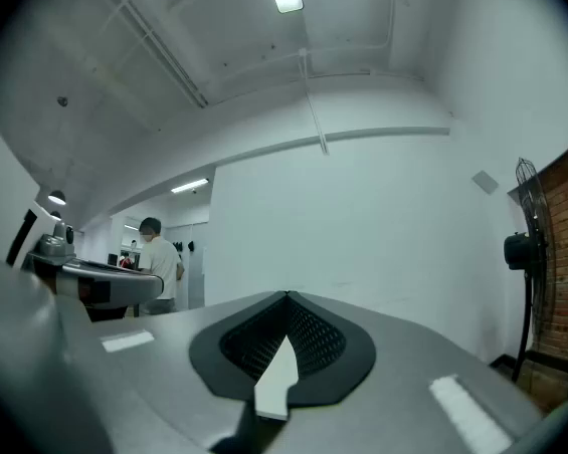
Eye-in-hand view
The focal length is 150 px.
> How far is the spot at pixel (341, 269) from where the picture was taken, in millimeters? Answer in a sentence.
Looking through the camera, the spot at pixel (341, 269) is about 861 mm away.
> The spot at pixel (298, 238) and the spot at pixel (182, 150): how much farther off is the second one, in millimeters? Answer in a sentence.
The additional distance from the camera to the spot at pixel (182, 150), beyond the spot at pixel (298, 238), is 607 mm.
> Compared with the spot at pixel (324, 85), is the spot at pixel (380, 308) farther from the camera? Answer yes or no.
No.
> Give me the depth of the spot at pixel (423, 224). Measure in millimeters. Answer in a sentence.
The scene depth at the spot at pixel (423, 224) is 773 mm.
> the depth at the spot at pixel (331, 250), in millimeters? Answer in a sentence.
The camera sees the spot at pixel (331, 250) at a depth of 907 mm.
